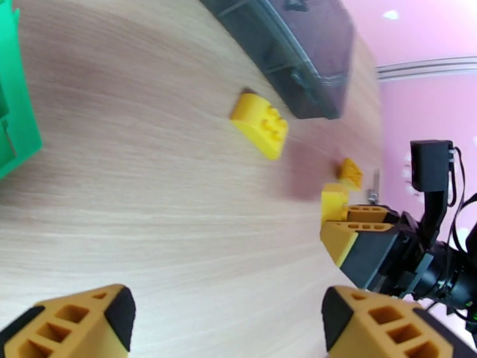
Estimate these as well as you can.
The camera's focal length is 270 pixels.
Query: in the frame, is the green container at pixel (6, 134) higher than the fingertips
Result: Yes.
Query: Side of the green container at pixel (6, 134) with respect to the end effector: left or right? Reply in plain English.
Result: Compared with the jaws, the green container at pixel (6, 134) is off to the left.
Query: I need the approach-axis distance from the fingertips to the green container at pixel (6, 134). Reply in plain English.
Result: Measured along the approach axis, the fingertips are short of the green container at pixel (6, 134) by 21 millimeters.
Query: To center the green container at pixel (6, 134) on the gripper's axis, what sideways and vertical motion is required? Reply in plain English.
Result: In the gripper's frame, pointing the fingers straight at the green container at pixel (6, 134) calls for a shift of 96 millimeters to the left and 61 millimeters up.
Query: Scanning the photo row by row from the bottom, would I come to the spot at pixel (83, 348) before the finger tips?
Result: Yes.
